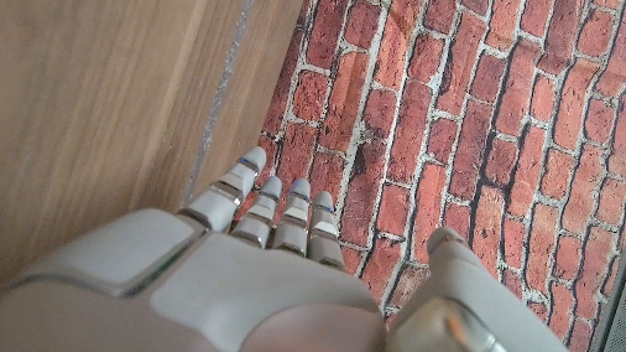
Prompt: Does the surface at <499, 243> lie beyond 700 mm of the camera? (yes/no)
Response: no

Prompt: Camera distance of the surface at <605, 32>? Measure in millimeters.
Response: 549 mm

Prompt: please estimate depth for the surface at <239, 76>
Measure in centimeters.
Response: 29.4 cm

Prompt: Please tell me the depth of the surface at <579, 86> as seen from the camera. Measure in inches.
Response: 22.1 in

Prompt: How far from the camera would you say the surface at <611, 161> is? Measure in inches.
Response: 22.0 in

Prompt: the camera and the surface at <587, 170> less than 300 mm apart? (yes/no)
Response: no

